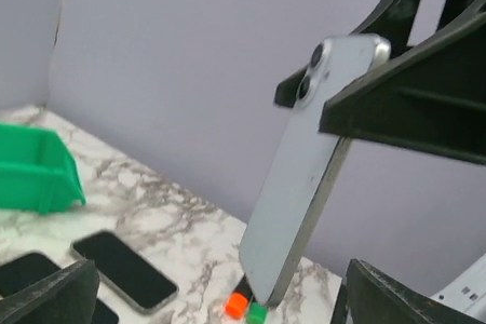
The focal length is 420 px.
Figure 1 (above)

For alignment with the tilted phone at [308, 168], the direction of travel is right.
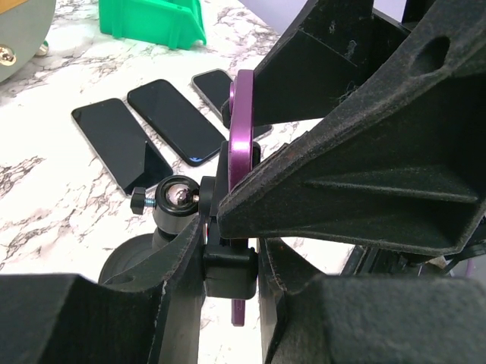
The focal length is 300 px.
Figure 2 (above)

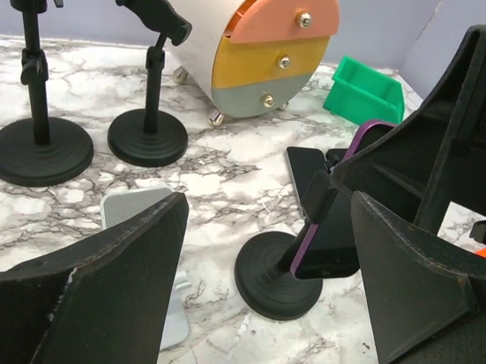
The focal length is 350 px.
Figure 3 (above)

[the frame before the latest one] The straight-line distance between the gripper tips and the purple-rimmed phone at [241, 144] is 6.0 cm.
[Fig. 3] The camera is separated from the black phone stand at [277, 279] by 40.8 cm.
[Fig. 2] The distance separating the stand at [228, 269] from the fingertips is 2.8 cm.
